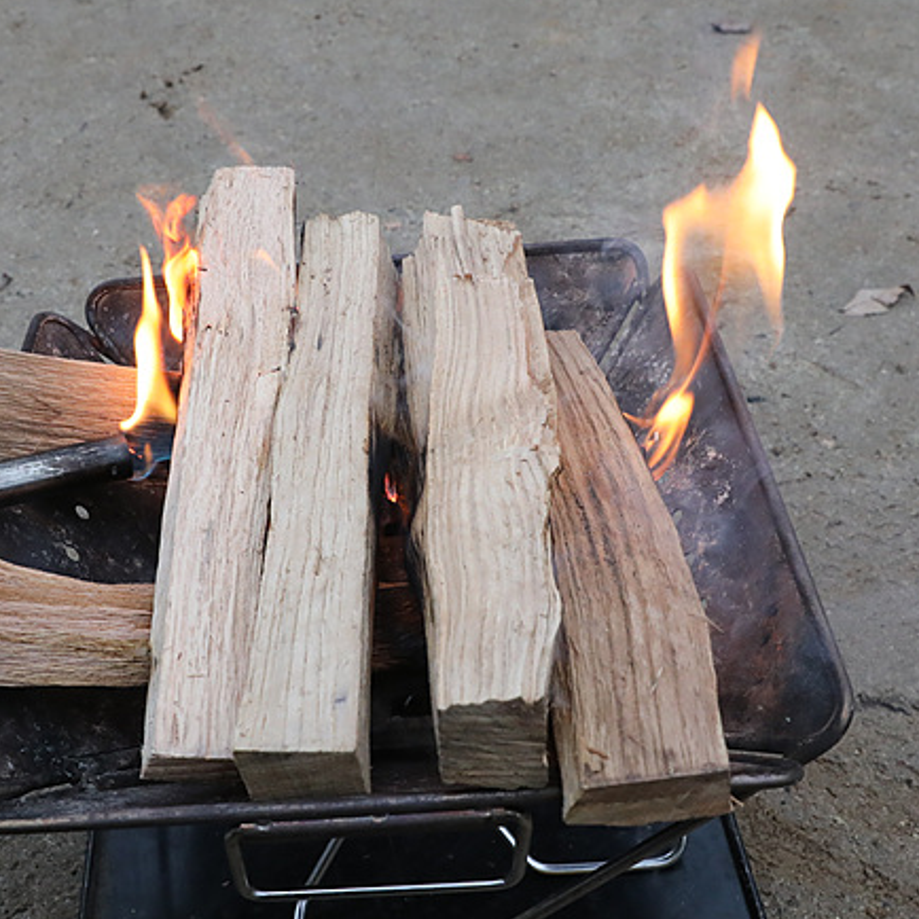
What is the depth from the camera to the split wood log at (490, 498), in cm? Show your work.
Opposite edges: (472, 217), (501, 790)
Physical size across the view ~ 24.0 cm
Size in the image = sqrt((501 - 472)**2 + (790 - 217)**2) = 574 px
Focal length ~ 1450 px
Distance = focal length * physical size / size in the image = 1450 * 24.0 / 574 = 60.6 cm
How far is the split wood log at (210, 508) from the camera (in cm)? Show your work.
Opposite edges: (260, 166), (183, 778)
Physical size across the view ~ 27.3 cm
Size in the image = sqrt((260 - 183)**2 + (778 - 166)**2) = 617 px
Distance = focal length * physical size / size in the image = 1450 * 27.3 / 617 = 64.2 cm
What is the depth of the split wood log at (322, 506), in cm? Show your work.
Opposite edges: (333, 218), (299, 797)
Physical size across the view ~ 24.2 cm
Size in the image = sqrt((333 - 299)**2 + (797 - 218)**2) = 580 px
Distance = focal length * physical size / size in the image = 1450 * 24.2 / 580 = 60.5 cm
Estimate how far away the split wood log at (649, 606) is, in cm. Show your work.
Opposite edges: (574, 332), (634, 825)
Physical size across the view ~ 20.1 cm
Size in the image = sqrt((634 - 574)**2 + (825 - 332)**2) = 497 px
Distance = focal length * physical size / size in the image = 1450 * 20.1 / 497 = 58.6 cm
